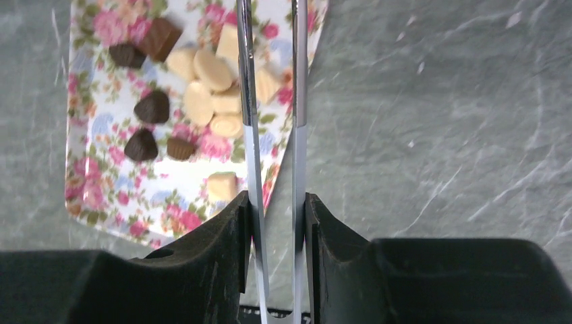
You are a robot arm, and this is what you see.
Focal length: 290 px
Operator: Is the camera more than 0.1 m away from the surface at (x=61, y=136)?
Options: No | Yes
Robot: Yes
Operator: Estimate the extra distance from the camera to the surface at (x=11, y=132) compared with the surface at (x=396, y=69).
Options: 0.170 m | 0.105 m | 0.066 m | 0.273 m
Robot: 0.066 m
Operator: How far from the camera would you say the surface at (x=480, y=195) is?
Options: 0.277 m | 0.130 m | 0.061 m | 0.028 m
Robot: 0.277 m
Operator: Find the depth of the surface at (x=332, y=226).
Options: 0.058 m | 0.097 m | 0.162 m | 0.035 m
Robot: 0.097 m
